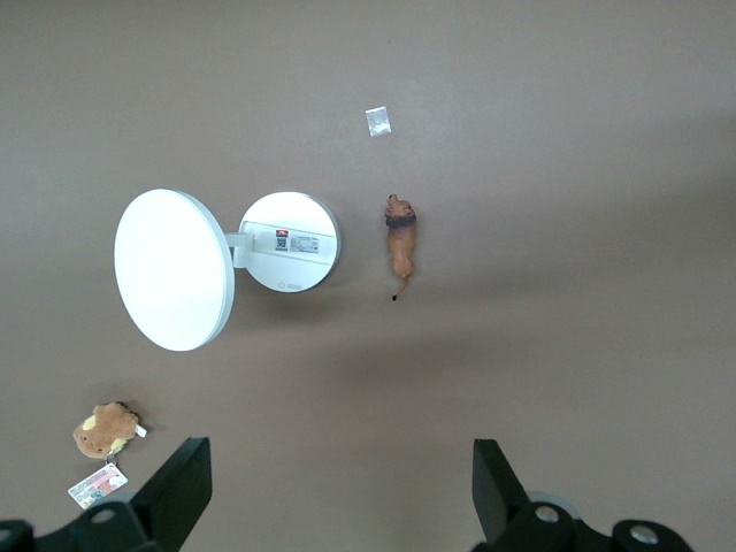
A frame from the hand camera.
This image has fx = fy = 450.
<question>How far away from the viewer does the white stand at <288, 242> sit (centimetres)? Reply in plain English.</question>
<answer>That's 52.3 centimeters.</answer>
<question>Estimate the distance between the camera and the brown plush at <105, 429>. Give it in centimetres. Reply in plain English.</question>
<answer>It's about 58.1 centimeters away.</answer>
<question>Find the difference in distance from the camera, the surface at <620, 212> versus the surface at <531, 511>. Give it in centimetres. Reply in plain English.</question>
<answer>Looks like 41.1 centimeters.</answer>
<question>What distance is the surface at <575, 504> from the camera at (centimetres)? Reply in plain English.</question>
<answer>Estimated at 58.9 centimeters.</answer>
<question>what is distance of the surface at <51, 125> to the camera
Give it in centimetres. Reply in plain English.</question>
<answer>53.9 centimeters.</answer>
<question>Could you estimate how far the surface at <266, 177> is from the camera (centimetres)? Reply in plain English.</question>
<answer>Looks like 53.5 centimeters.</answer>
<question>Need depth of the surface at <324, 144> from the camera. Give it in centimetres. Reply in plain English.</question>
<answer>The camera is 52.4 centimeters from the surface at <324, 144>.</answer>
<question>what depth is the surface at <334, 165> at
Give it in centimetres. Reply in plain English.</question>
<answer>Looks like 52.8 centimeters.</answer>
